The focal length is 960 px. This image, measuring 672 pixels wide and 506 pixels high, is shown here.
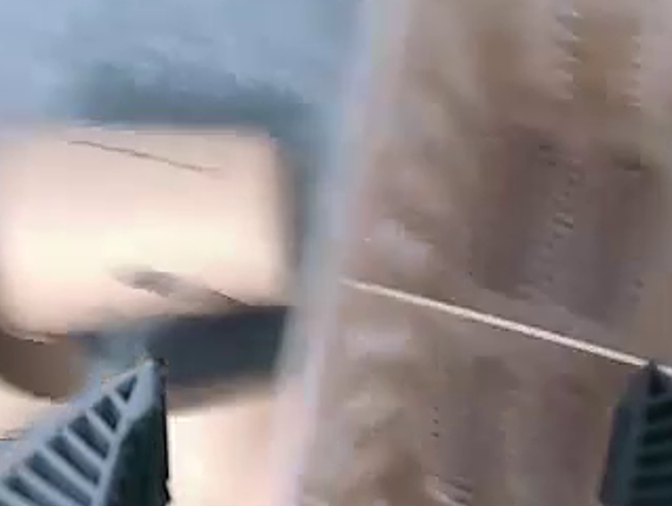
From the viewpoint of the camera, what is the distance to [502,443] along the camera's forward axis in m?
0.303

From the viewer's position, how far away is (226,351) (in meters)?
0.320

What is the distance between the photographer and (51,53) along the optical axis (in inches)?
13.10

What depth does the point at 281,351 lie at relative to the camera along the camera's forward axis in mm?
318

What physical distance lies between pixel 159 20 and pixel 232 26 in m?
0.027

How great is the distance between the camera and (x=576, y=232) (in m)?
0.305

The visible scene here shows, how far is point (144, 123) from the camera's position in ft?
1.071

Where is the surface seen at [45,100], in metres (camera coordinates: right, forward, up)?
(-0.103, 0.332, 0.054)

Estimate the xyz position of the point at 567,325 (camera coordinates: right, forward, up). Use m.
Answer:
(0.071, 0.304, -0.022)

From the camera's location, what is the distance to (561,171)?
306 millimetres

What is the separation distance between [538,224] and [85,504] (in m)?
0.228

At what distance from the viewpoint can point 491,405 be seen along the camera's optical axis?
305 mm

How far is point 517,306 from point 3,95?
0.631 ft

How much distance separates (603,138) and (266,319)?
12.0 centimetres

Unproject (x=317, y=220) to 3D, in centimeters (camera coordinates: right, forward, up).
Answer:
(-0.6, 31.7, 1.1)

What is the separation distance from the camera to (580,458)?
30.0 cm
